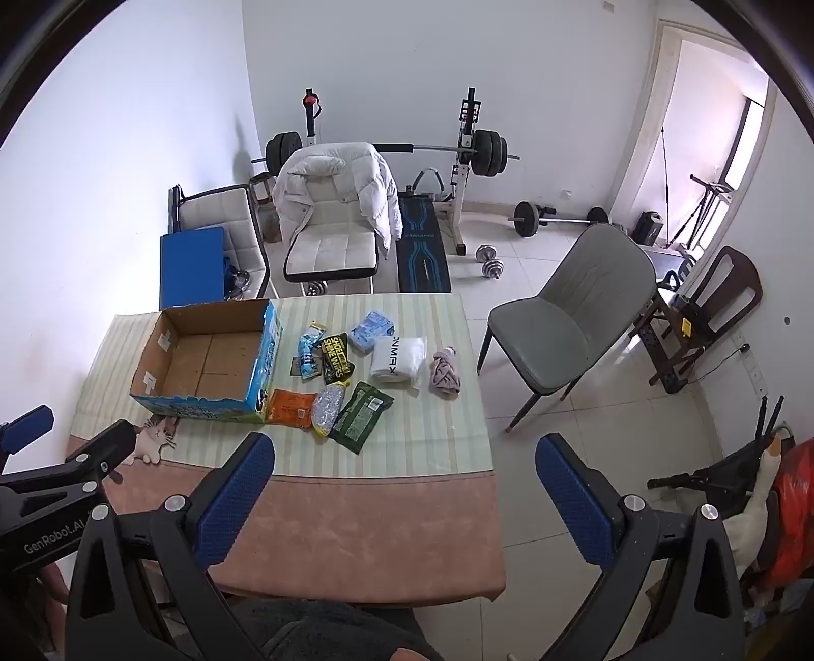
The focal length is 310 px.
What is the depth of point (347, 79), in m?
1.486
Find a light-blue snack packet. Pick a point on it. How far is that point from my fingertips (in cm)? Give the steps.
Where the fingertips would meet: at (409, 428), depth ≈ 12.9 cm
Light-blue snack packet: at (374, 324), depth ≈ 71.8 cm
Ahead = object depth - fingertip depth = 71.8 - 12.9 = 58.9 cm
Right of the fingertips ≈ -7.5 cm
Down from the fingertips ≈ -7.8 cm
Straight-line distance = √(ahead² + right² + down²) = √(58.9² + (-7.5)² + (-7.8)²) = 59.9 cm
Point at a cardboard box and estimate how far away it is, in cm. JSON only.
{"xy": [207, 356], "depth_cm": 67.6}
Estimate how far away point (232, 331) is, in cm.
71.5
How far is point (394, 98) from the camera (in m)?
1.625
